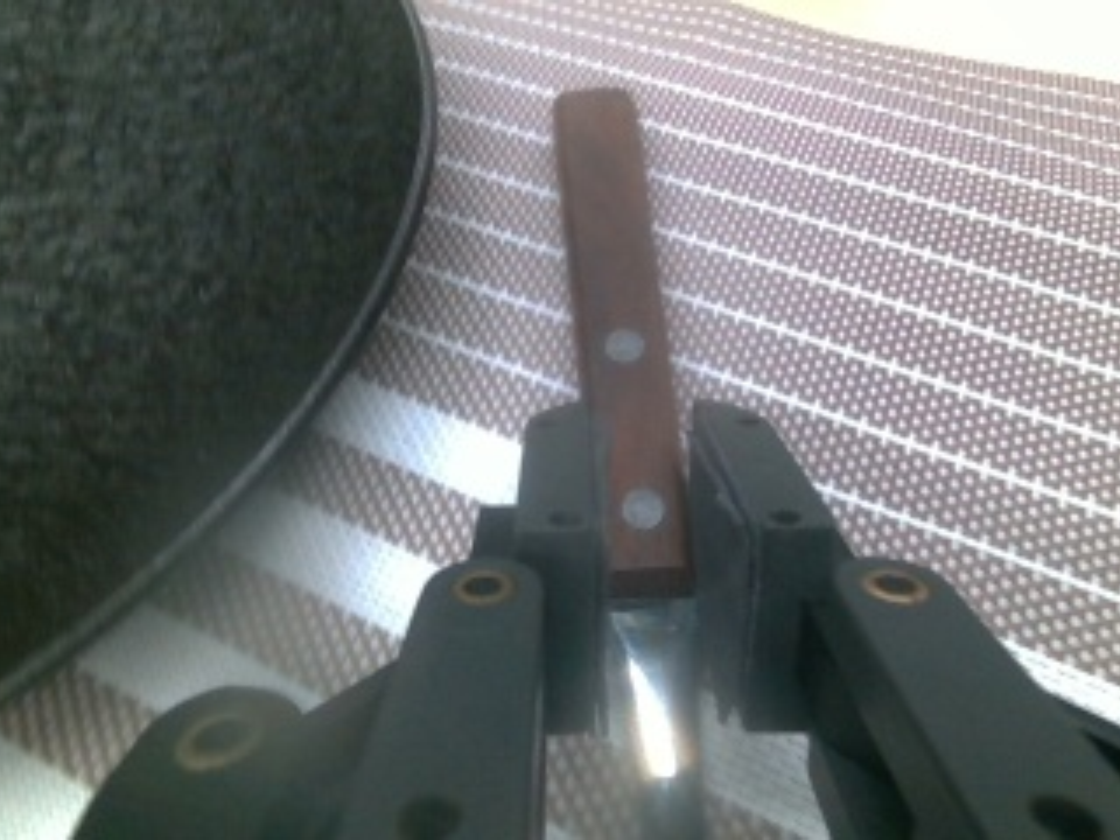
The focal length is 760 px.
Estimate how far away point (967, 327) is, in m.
0.12
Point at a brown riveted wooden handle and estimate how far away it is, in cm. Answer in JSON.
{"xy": [596, 124], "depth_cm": 12.1}
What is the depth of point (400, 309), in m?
0.13
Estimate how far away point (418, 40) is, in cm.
12.7
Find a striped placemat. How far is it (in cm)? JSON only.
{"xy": [953, 236], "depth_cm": 13.4}
